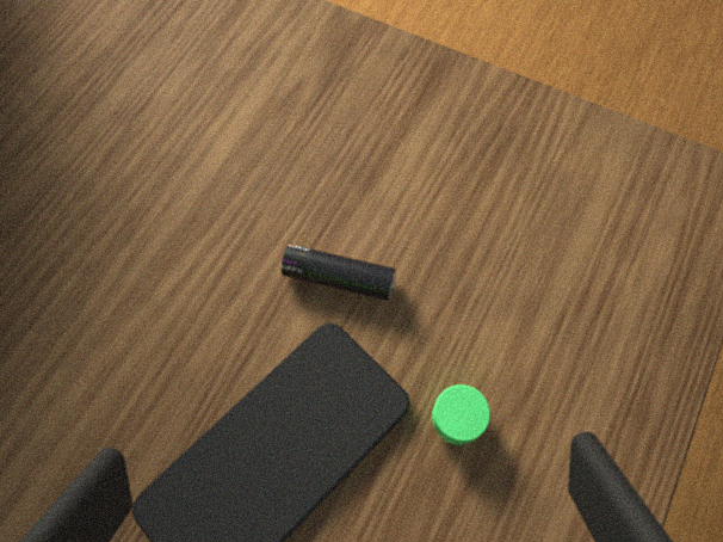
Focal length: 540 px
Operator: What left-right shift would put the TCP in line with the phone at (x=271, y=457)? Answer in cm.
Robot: Around 5.4 cm to the left.
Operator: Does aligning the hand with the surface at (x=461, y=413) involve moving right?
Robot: yes
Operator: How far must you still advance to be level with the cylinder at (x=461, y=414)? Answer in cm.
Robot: About 15.8 cm along the axis.
